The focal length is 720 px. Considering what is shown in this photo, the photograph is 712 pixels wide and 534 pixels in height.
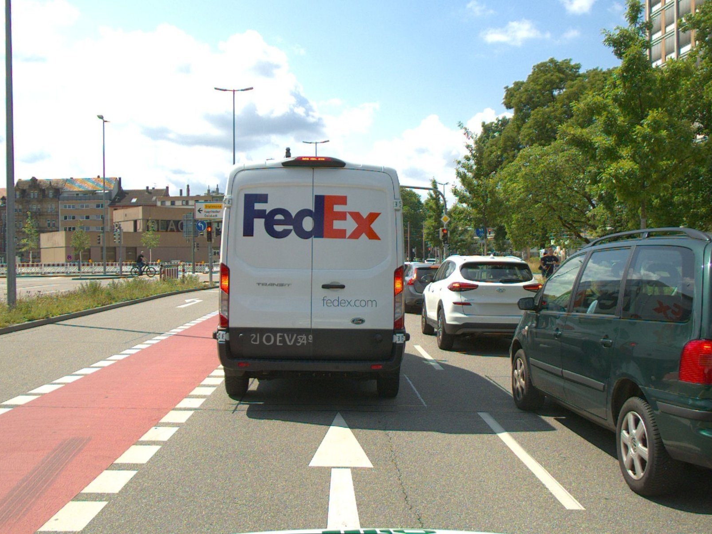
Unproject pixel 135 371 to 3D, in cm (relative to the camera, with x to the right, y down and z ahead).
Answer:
(-302, 137, 978)

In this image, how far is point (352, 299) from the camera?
728 centimetres

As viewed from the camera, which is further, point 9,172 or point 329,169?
point 9,172

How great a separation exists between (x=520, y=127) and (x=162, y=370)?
64509mm

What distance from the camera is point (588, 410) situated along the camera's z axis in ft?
20.2

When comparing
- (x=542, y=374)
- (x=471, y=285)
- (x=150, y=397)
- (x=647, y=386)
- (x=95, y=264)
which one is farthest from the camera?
(x=95, y=264)

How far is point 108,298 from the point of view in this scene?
2251 centimetres

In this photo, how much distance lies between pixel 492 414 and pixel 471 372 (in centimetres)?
281

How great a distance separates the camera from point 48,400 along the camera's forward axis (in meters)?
7.81

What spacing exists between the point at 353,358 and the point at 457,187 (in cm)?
2079

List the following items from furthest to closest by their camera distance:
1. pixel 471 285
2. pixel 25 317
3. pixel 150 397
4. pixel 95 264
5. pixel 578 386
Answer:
pixel 95 264, pixel 25 317, pixel 471 285, pixel 150 397, pixel 578 386

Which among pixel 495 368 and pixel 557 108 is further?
pixel 557 108

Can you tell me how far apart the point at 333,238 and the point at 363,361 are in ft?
4.04

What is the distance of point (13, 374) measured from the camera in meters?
9.44

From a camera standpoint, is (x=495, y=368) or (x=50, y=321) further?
(x=50, y=321)

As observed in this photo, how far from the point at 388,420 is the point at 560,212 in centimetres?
3264

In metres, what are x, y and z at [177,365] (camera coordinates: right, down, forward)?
(-2.61, 1.38, 10.46)

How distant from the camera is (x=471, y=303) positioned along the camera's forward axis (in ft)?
40.6

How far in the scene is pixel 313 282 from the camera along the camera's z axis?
726 cm

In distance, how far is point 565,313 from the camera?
21.4 ft

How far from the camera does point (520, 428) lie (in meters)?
6.79

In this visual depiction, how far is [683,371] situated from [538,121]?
67056mm

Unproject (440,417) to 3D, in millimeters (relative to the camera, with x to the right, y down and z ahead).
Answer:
(853, 1437, 7253)
